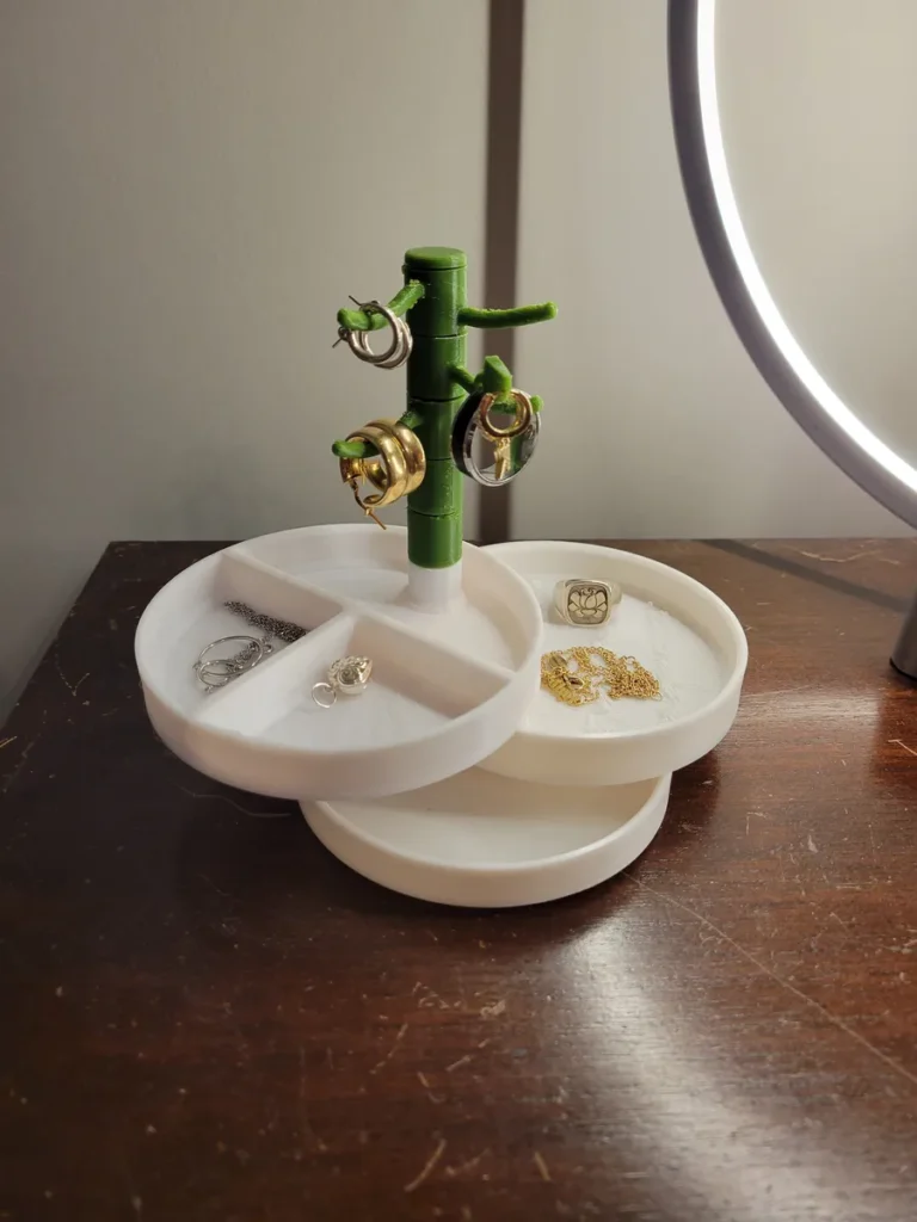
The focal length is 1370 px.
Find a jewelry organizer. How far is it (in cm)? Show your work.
Location: (444, 649)
Endpoints: (342, 312), (591, 883)
Size in the image = √((591 − 342)² + (883 − 312)²) = 623 px
Real size ≈ 19.3 cm
Depth = focal length × real size ÷ size in the image = 1370 × 19.3 ÷ 623 = 42.4 cm
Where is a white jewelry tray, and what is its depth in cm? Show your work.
Location: (345, 616)
Endpoints: (140, 667), (536, 664)
Size in the image = √((536 − 140)² + (667 − 664)²) = 396 px
Real size ≈ 12.1 cm
Depth = focal length × real size ÷ size in the image = 1370 × 12.1 ÷ 396 = 41.9 cm
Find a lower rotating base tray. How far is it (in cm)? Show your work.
Location: (492, 837)
Endpoints: (322, 841), (657, 829)
Size in the image = √((657 − 322)² + (841 − 829)²) = 335 px
Real size ≈ 10.0 cm
Depth = focal length × real size ÷ size in the image = 1370 × 10.0 ÷ 335 = 40.9 cm
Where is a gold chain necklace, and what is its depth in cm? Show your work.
Location: (596, 676)
Endpoints: (542, 670), (658, 683)
Size in the image = √((658 − 542)² + (683 − 670)²) = 117 px
Real size ≈ 4.0 cm
Depth = focal length × real size ÷ size in the image = 1370 × 4.0 ÷ 117 = 46.8 cm
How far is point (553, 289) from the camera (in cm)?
55.6
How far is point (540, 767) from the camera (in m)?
0.411
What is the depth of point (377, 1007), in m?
0.365
